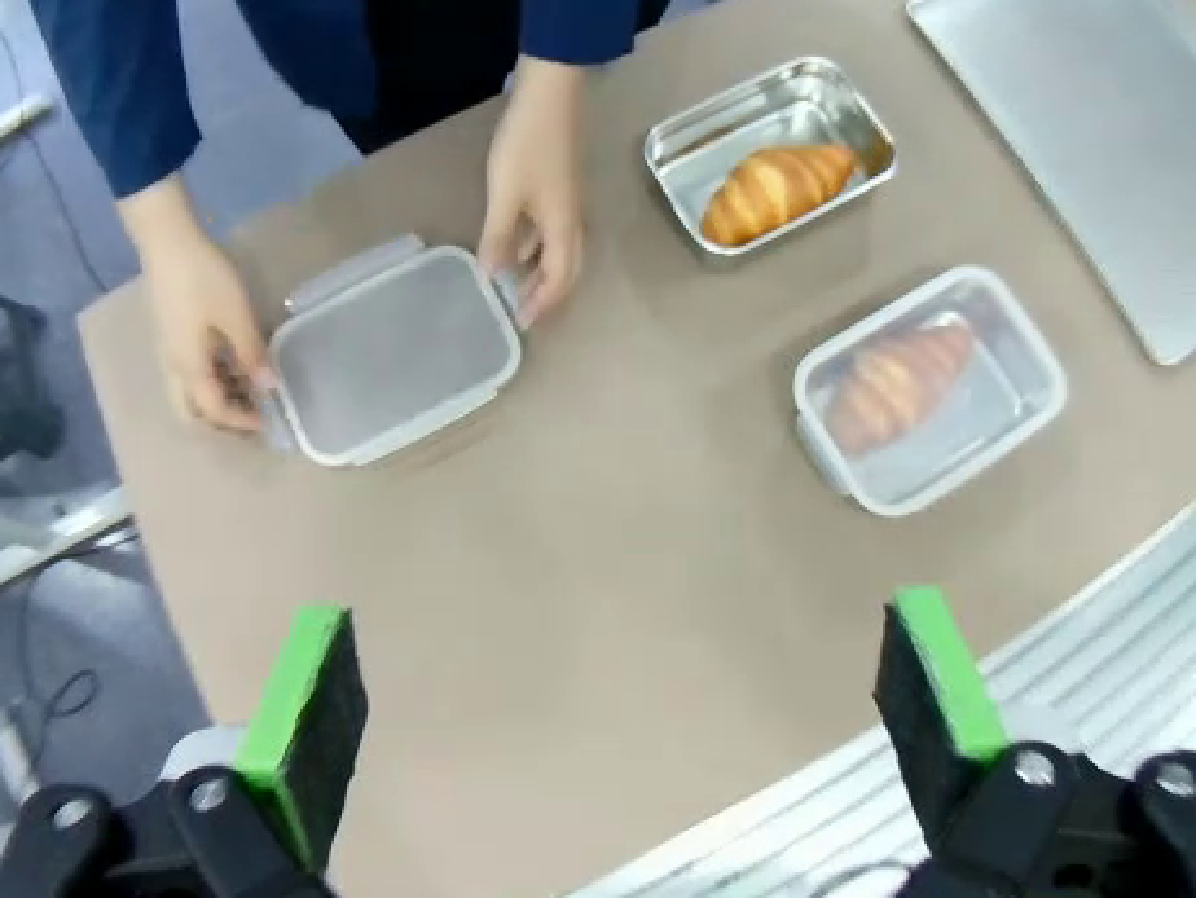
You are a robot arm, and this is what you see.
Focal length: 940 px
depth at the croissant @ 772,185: 28 inches
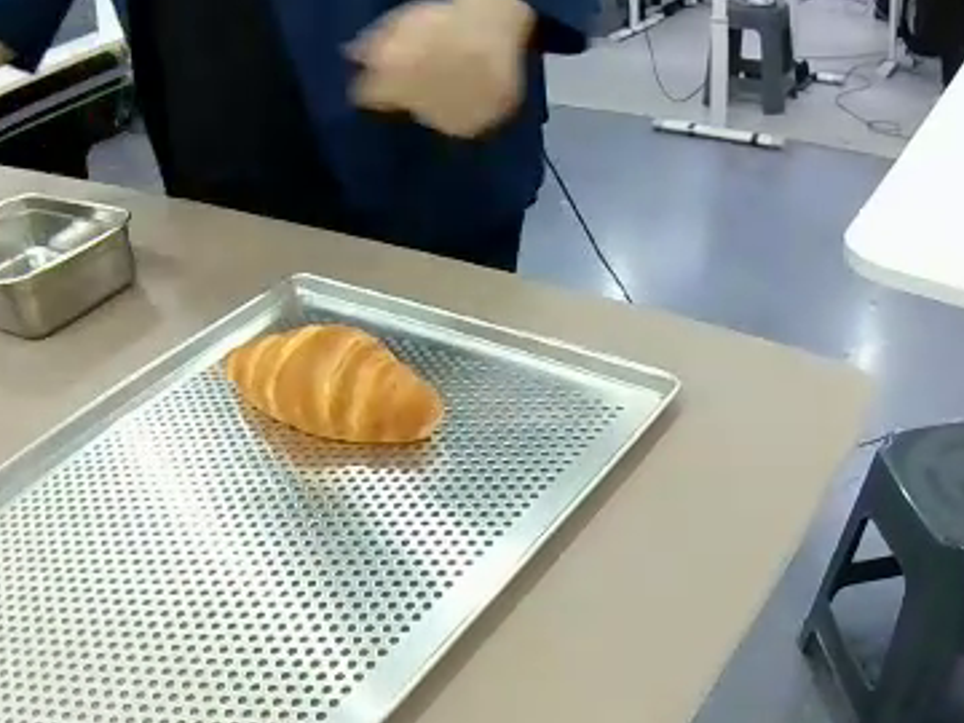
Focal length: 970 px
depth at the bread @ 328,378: 20 inches
